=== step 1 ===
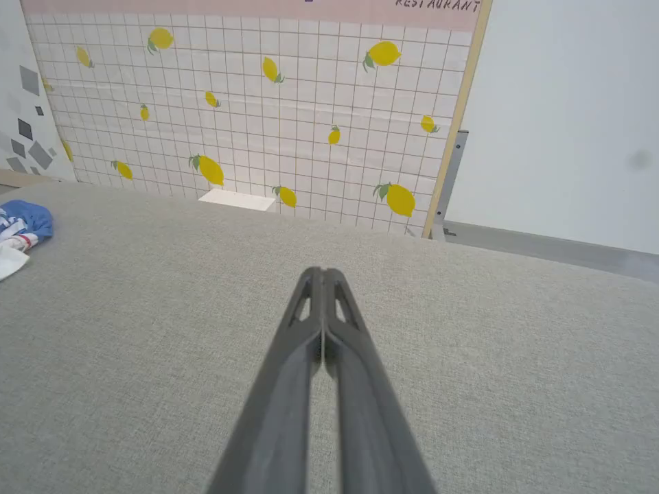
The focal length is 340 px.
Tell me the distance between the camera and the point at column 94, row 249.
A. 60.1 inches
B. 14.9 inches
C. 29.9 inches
B
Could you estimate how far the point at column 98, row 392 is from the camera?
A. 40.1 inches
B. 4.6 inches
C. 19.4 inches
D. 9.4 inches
D
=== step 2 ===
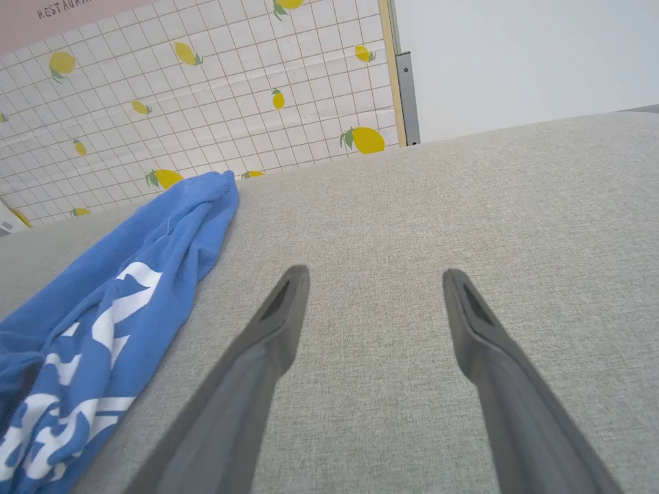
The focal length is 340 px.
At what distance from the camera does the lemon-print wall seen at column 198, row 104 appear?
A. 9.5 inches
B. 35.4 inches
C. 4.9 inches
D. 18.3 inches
B
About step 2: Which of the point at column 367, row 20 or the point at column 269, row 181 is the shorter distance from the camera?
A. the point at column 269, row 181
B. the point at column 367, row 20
A
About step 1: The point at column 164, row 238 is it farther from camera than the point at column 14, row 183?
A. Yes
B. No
B
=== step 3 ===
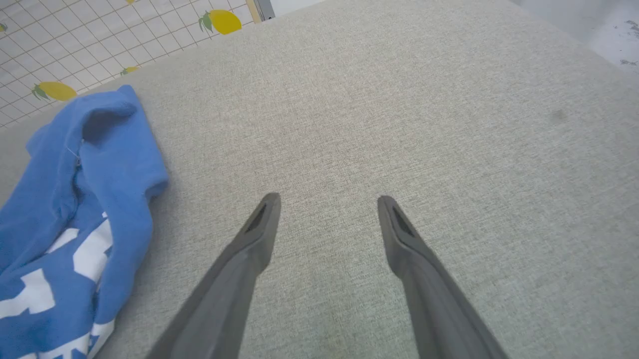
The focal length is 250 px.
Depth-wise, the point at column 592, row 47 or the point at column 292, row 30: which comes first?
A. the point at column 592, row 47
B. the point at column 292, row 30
A
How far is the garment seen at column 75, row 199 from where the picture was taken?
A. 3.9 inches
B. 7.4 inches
B
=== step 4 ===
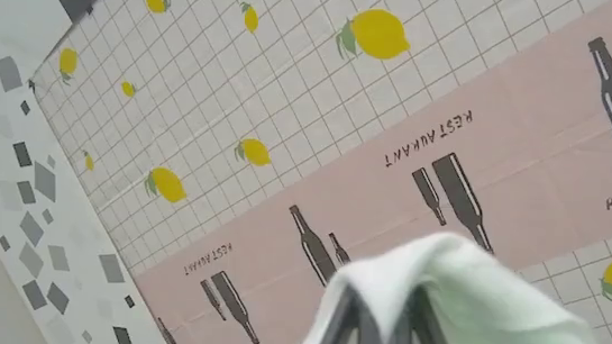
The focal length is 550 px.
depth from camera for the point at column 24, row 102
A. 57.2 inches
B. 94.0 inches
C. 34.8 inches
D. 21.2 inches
A
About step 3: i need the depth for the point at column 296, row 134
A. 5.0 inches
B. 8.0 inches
B
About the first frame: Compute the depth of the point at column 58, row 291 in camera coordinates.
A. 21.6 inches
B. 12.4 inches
B
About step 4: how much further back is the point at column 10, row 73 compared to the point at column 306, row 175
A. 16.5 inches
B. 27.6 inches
A
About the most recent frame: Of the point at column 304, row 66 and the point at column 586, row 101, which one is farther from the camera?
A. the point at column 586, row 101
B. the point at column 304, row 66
B
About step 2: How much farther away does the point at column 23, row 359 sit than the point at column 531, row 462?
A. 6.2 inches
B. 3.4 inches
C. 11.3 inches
A
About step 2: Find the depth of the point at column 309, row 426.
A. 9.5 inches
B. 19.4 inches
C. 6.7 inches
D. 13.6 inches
C
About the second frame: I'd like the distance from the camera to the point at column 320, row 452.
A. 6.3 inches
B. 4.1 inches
A
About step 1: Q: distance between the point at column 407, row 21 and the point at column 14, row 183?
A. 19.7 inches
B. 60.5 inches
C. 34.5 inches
B
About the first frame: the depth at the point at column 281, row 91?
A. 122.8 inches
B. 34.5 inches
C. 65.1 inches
B
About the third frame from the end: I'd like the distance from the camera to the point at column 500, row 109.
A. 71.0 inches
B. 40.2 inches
B
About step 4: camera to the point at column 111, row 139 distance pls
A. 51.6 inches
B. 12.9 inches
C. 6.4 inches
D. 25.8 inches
A
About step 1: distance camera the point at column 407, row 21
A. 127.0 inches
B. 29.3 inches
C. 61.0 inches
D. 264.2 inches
B
